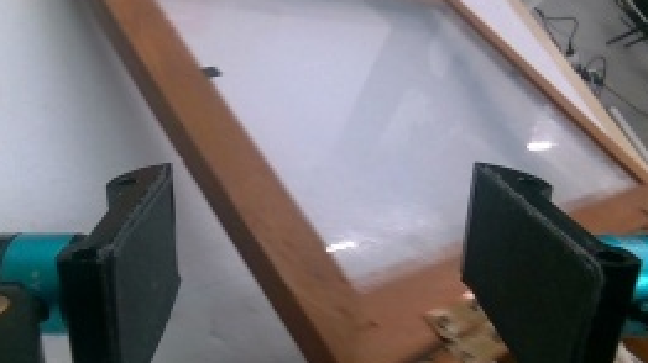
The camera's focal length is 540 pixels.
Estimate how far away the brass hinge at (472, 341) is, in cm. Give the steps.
True span ≈ 1.4 cm
Opposite edges: (451, 309), (486, 362)
Span in the image = √((486 - 451)² + (362 - 309)²) = 64 px
Distance from the camera = focal length · true span / span in the image = 540 · 1.4 / 64 = 11.8 cm
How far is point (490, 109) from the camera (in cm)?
28.5
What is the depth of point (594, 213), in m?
0.22
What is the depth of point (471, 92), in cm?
29.1
